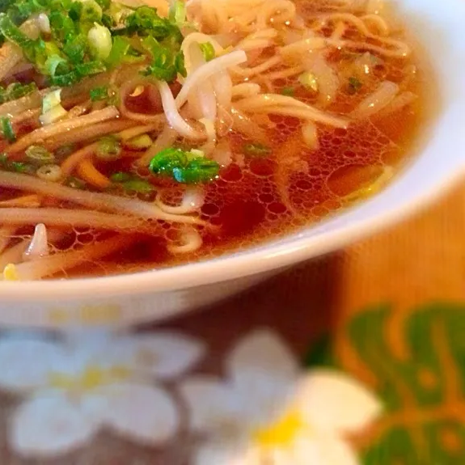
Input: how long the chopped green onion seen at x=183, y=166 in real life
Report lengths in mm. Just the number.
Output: 17
